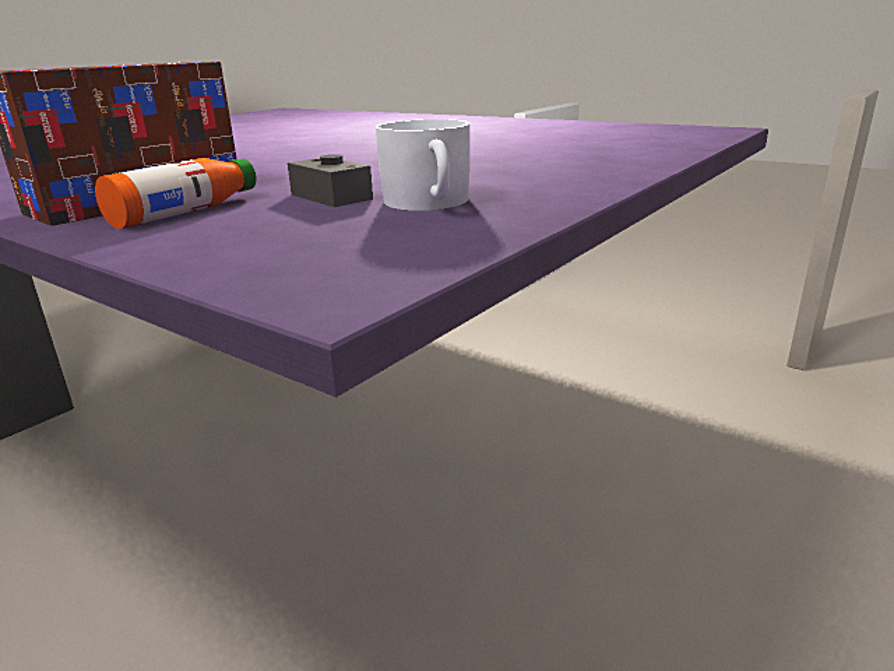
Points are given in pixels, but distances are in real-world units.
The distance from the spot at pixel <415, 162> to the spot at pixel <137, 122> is 26 centimeters.
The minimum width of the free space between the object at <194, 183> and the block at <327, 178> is 3 centimeters.
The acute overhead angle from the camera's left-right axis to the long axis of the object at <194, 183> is 55°.
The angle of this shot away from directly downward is 65°.
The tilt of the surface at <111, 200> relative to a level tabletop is 90°.
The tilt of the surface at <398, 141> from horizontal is 89°.
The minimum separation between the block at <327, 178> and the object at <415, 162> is 1 centimeter.
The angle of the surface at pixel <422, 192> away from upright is 4°.
